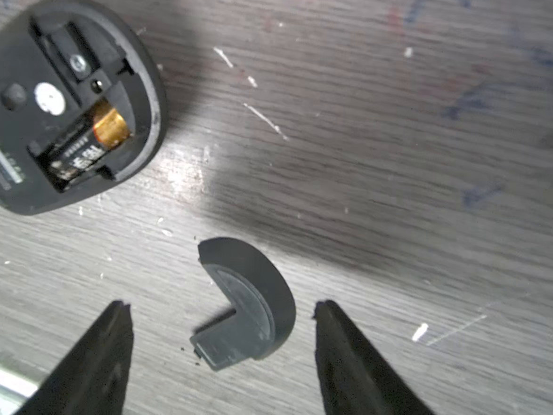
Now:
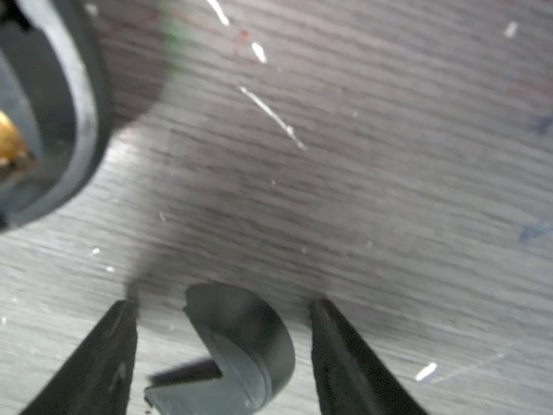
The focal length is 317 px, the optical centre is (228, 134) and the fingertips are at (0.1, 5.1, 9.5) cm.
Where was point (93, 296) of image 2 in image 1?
[158, 255]
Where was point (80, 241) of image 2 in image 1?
[151, 213]
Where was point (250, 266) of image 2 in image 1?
[262, 230]
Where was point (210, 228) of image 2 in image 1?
[232, 200]
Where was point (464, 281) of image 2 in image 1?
[429, 242]
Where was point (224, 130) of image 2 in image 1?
[236, 131]
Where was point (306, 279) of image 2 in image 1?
[304, 240]
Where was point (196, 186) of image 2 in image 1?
[221, 170]
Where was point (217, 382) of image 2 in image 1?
[234, 318]
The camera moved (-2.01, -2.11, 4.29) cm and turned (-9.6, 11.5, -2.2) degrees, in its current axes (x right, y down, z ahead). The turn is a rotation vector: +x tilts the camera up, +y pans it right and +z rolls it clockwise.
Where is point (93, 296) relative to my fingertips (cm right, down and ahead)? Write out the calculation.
In image 1: (158, 255)
Lens distortion: small
With the camera's turn undone = (158, 255) rotated by (9.6, -11.5, 2.2) degrees = (89, 199)
Parallax in y = 199 - 296 = -97 px
Pixels from centre = 199 - 134 = 65 px
Depth = (focal length · move down - pixels from centre · move ahead) / parallax = (317 · (-2.11) - 65 · 4.29) / (-97) = (-668.87 - 278.85) / (-97) = -947.72 / (-97) = 9.8 cm
Right of the camera ≈ -4.2 cm
Down from the camera ≈ 4.7 cm
From the fingertips = (right, down, depth) - fingertips = (-4.2, 4.7, 9.8) - (0.1, 5.1, 9.5) = (-4.3, -0.4, 0.3) cm
Would the fingertips close on that exact spot? maybe
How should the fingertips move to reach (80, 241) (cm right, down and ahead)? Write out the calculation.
In image 1: (151, 213)
Lens distortion: small
With the camera's turn undone = (151, 213) rotated by (9.6, -11.5, 2.2) degrees = (80, 157)
Parallax in y = 157 - 241 = -84 px
Pixels from centre = 157 - 134 = 23 px
Depth = (focal length · move down - pixels from centre · move ahead) / parallax = (317 · (-2.11) - 23 · 4.29) / (-84) = (-668.87 - 98.67) / (-84) = -767.54 / (-84) = 9.1 cm
Right of the camera ≈ -4.3 cm
Down from the camera ≈ 2.9 cm
From the fingertips = (right, down, depth) - fingertips = (-4.3, 2.9, 9.1) - (0.1, 5.1, 9.5) = (-4.4, -2.2, -0.4) cm
Would the fingertips close on that exact spot? no
